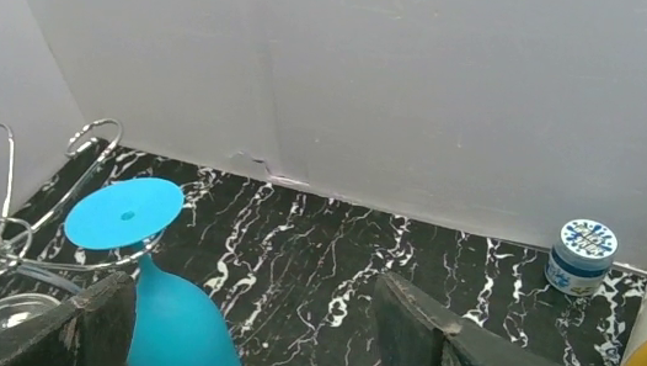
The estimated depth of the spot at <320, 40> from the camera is 0.658 m.
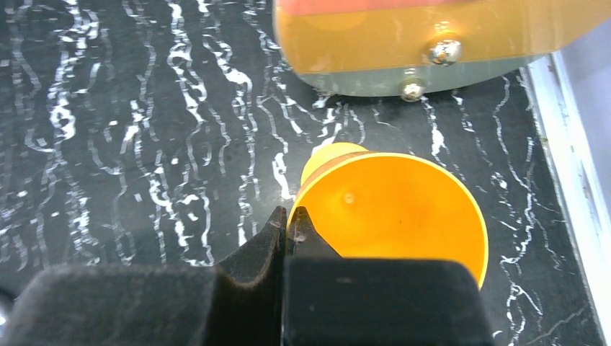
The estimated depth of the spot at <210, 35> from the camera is 0.372 m.
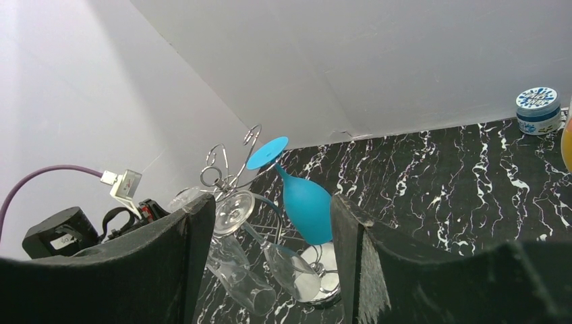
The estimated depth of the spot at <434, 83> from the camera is 0.658 m.
